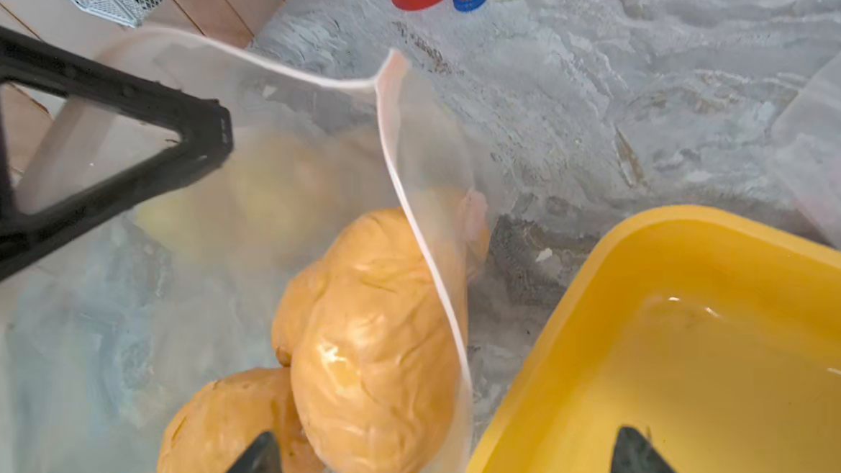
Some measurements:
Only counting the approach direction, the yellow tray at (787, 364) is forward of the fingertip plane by 13.2 cm.
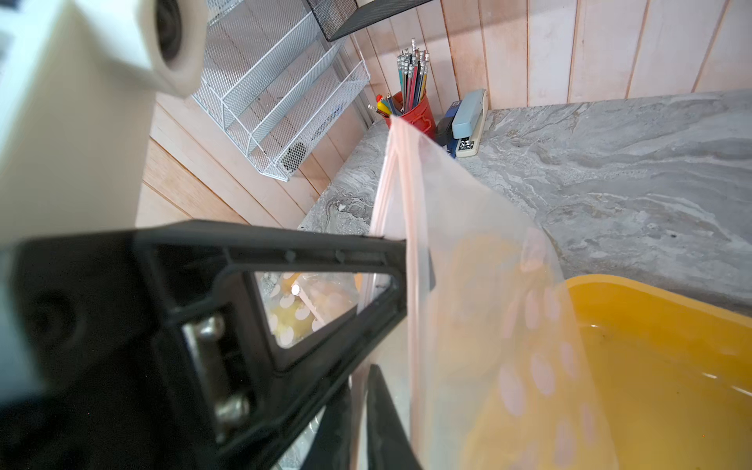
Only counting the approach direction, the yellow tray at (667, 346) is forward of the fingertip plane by 11.4 cm.
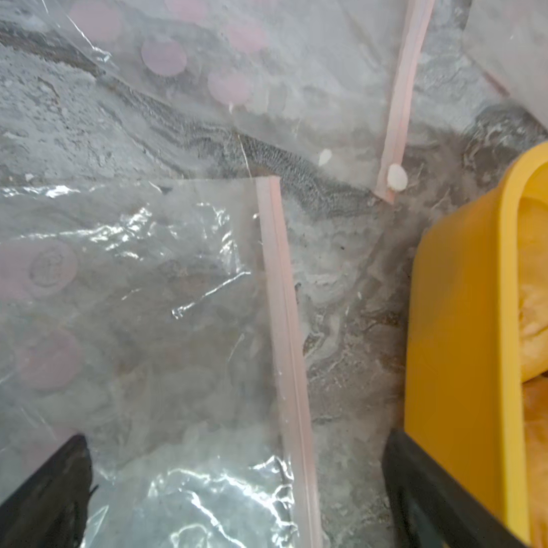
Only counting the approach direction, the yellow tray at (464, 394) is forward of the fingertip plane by 2.8 cm.
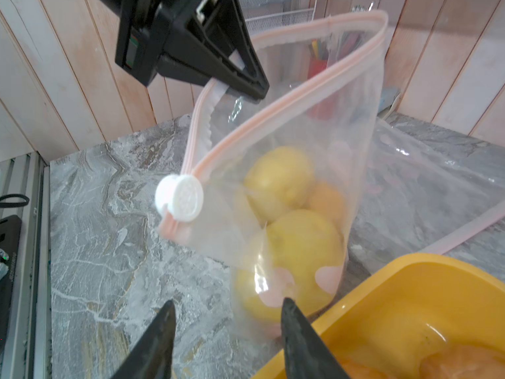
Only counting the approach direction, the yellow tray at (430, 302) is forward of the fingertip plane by 7.2 cm.
